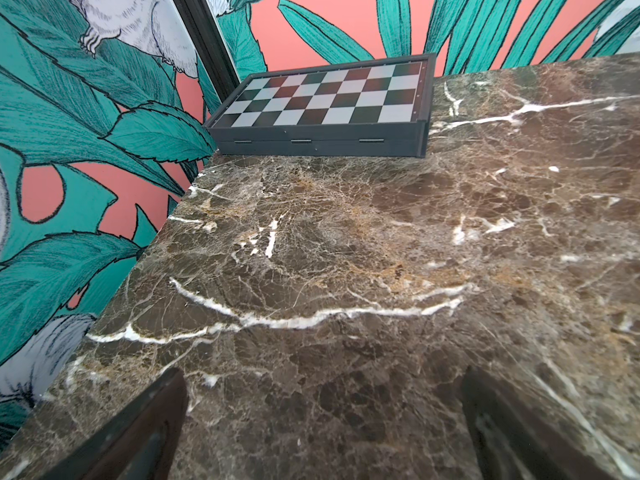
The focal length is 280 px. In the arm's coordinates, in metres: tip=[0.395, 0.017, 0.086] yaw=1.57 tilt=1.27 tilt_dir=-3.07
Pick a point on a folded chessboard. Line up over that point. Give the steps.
Folded chessboard: pixel (326, 103)
Going straight down, the gripper lands at: (352, 430)
Offset right in the picture ≈ 0.001 m
Offset up in the picture ≈ 0.261 m
Picture right, in the arm's axes = (cos(yaw), sin(yaw)) = (cos(1.57), sin(1.57)) = (0.001, 1.000)
Picture up, in the arm's axes = (-sin(yaw), cos(yaw)) = (-1.000, 0.001)
Move = offset right · picture right + offset up · picture up = 0.001 · (0.001, 1.000) + 0.261 · (-1.000, 0.001) = (-0.261, 0.001) m
Target = tip + move = (0.395, 0.017) + (-0.261, 0.001) = (0.134, 0.018) m
Length of the move = √((-0.261)² + 0.001²) = 0.261 m
Lined up already (within 0.02 m)? 0.261 ≥ 0.02, so no
